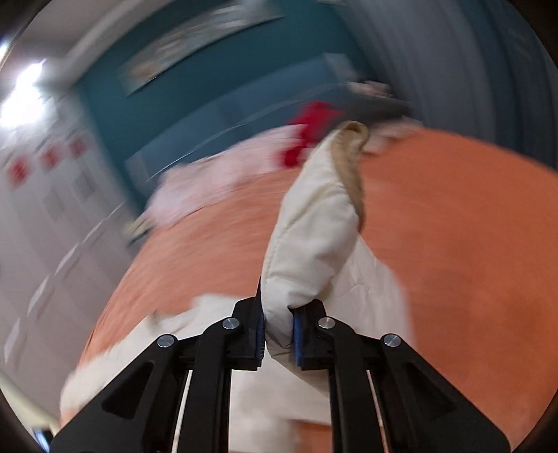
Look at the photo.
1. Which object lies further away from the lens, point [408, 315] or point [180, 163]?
point [180, 163]
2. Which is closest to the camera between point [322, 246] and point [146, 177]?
point [322, 246]
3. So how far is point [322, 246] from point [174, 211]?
approximately 132 centimeters
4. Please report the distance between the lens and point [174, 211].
approximately 123 centimeters
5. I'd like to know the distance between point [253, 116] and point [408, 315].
approximately 159 centimeters
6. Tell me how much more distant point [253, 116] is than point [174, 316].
approximately 100 centimeters
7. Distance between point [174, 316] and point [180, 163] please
approximately 138 centimeters
